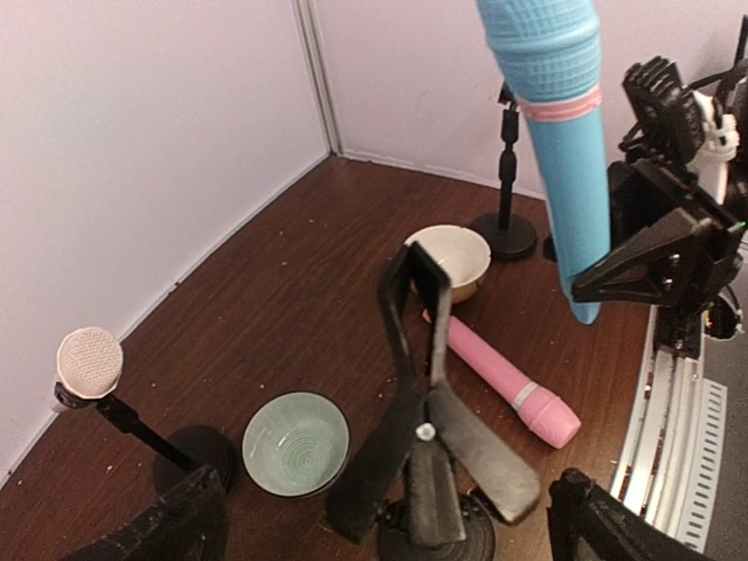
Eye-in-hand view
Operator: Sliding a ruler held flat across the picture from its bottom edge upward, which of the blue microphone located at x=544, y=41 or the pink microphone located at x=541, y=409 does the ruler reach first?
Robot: The pink microphone
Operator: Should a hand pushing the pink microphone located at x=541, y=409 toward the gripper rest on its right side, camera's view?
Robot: Yes
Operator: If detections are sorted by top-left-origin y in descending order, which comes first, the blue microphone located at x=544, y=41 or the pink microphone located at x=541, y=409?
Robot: The pink microphone
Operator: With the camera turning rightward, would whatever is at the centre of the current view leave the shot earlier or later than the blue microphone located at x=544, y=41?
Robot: Earlier
